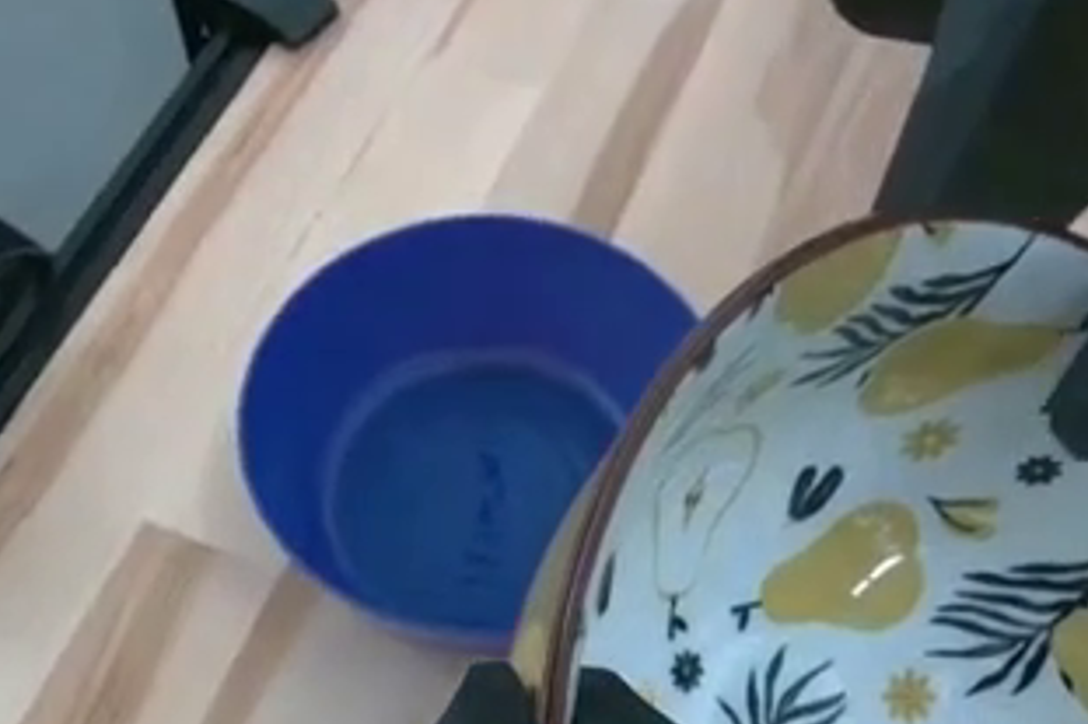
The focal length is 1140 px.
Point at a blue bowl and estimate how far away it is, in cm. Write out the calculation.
Location: (456, 358)
Endpoints: (329, 585), (540, 223)
Size in the image = √((540 - 329)² + (585 - 223)²) = 419 px
Physical size ≈ 10.9 cm
Distance = focal length × physical size / size in the image = 1140 × 10.9 / 419 = 29.7 cm
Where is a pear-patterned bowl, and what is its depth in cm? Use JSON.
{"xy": [1016, 648], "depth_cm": 15.1}
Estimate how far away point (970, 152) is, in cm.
14.8
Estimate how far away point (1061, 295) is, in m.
0.14
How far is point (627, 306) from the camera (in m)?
0.29
